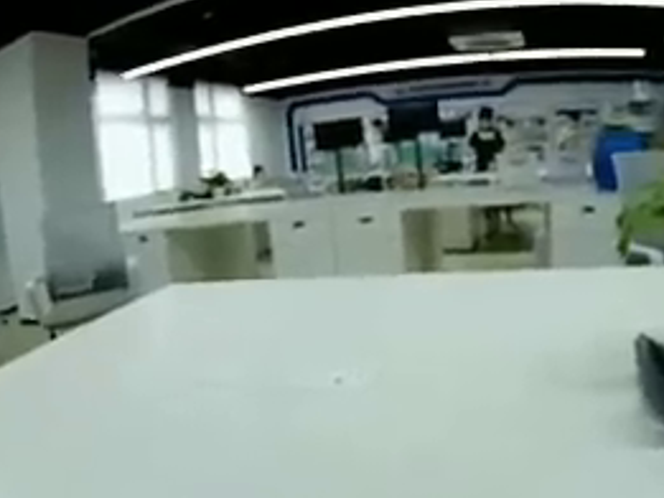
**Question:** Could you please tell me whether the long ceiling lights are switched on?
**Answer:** Yes, the long ceiling lights are glowing.

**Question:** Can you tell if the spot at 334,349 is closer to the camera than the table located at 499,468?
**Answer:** no

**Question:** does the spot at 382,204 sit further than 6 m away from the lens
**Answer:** no

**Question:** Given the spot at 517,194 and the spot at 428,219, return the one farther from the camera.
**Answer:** the spot at 428,219

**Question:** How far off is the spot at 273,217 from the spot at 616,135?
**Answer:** 1.92 m

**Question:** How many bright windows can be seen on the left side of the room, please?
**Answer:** Two windows

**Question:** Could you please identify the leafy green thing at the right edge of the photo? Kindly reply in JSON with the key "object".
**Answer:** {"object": "plant"}

